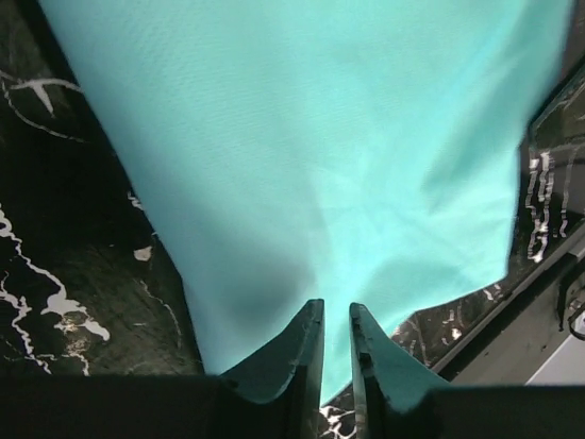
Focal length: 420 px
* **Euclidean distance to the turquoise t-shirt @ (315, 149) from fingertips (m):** 0.06
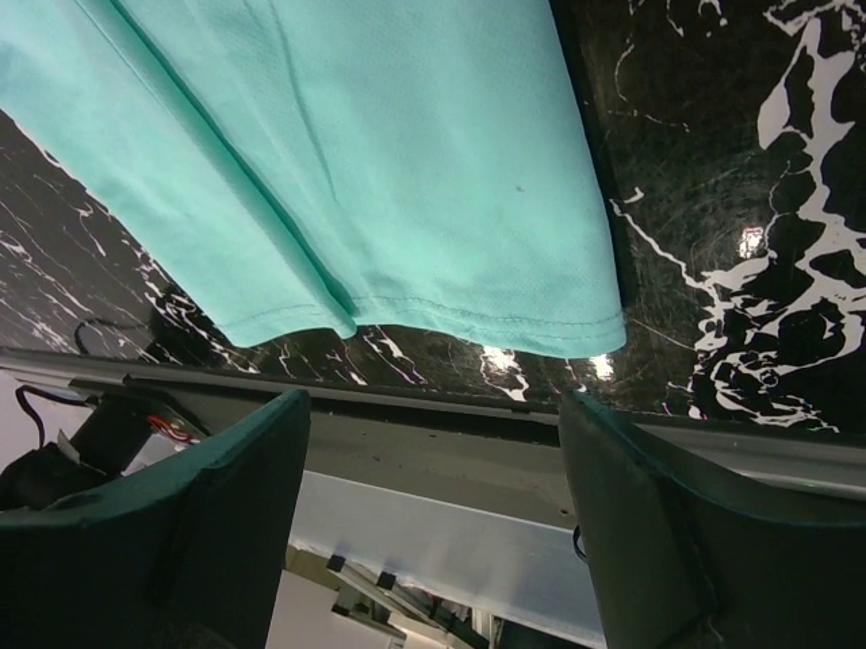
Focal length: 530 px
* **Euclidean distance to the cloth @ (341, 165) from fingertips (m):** 0.09
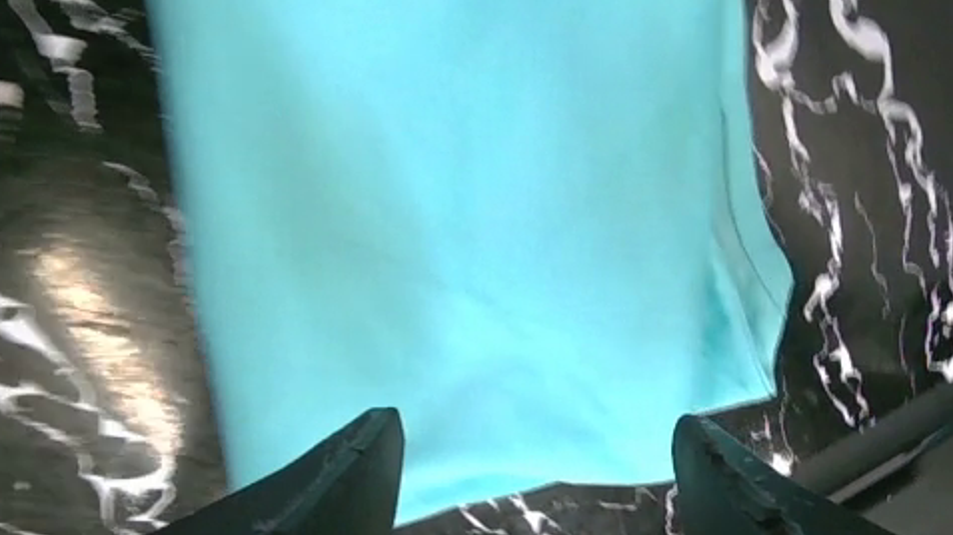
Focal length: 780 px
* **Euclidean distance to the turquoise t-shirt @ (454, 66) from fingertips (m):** 0.15
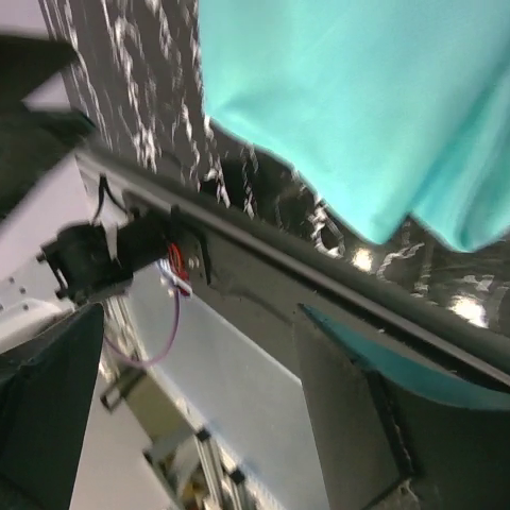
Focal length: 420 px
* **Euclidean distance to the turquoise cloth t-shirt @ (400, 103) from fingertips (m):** 0.14
